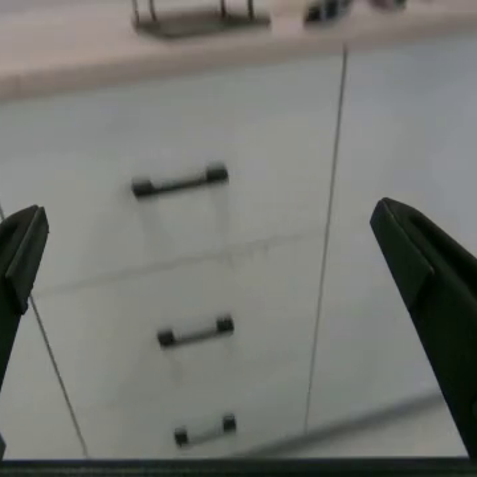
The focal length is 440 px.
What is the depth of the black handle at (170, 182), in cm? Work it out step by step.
Physical span: about 10.1 cm
Endpoints: (133, 190), (227, 172)
Apparent span = sqrt((227 - 133)^2 + (190 - 172)^2) = 96 px
Depth = focal length * physical span / apparent span = 440 * 10.1 / 96 = 46.3 cm
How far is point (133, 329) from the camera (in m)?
0.56
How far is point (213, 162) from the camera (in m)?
0.48
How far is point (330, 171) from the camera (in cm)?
52.5
